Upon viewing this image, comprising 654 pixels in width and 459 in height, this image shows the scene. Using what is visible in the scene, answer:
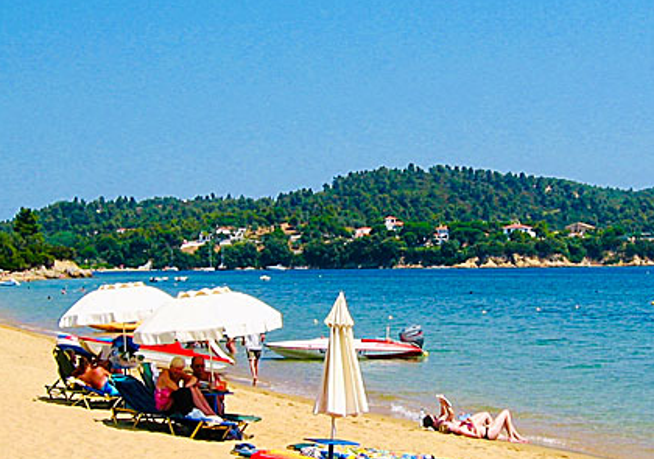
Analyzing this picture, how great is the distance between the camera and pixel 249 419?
1262cm

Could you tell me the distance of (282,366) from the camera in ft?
88.7

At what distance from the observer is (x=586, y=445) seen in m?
14.6

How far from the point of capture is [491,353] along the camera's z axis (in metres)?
29.8

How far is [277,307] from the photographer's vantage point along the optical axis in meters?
63.8

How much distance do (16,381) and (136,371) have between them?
2378 millimetres

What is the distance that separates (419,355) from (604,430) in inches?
496

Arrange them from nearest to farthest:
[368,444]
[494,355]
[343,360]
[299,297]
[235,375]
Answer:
[343,360] < [368,444] < [235,375] < [494,355] < [299,297]

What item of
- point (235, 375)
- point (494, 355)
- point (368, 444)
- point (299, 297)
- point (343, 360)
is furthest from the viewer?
point (299, 297)

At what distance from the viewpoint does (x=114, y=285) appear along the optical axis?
53.3 ft

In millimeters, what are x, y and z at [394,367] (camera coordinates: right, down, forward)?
(1845, 3776, 25993)

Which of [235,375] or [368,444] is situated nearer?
[368,444]

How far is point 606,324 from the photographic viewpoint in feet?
144

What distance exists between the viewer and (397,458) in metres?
10.1

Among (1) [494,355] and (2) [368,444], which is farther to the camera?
(1) [494,355]

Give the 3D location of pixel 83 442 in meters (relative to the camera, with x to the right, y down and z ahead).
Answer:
(-2.94, 2.59, 11.73)

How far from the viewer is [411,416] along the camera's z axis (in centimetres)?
1732

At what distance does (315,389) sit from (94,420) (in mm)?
8784

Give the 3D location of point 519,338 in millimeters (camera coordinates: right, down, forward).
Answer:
(7210, 4087, 35599)

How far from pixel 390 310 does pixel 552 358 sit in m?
31.9

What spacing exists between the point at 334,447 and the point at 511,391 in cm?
1092

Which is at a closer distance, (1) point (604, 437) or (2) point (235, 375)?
(1) point (604, 437)

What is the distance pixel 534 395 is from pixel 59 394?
9620 mm
